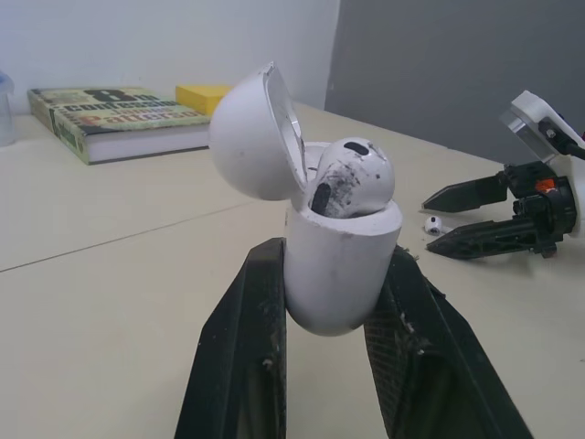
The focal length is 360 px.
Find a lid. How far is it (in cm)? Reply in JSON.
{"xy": [257, 146], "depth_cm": 5.8}
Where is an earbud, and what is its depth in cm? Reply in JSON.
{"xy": [352, 187], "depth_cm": 6.2}
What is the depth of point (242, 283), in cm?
6.8
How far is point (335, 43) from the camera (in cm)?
84.8
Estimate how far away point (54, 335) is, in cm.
17.5
